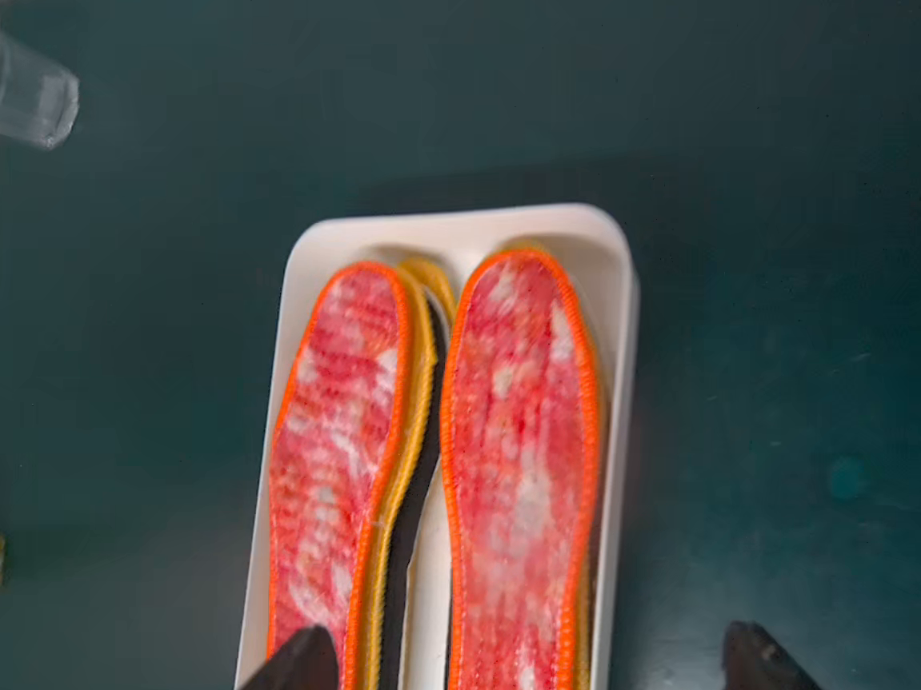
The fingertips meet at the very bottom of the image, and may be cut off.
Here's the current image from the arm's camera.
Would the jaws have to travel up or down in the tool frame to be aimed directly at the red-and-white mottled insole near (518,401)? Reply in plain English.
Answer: In gripper coordinates, pointing straight at the red-and-white mottled insole near (518,401) requires the gripper to move down.
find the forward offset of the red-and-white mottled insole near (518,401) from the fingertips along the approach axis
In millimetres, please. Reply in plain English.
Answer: Along the tool axis, the red-and-white mottled insole near (518,401) sits beyond the tool tip by 126 mm.
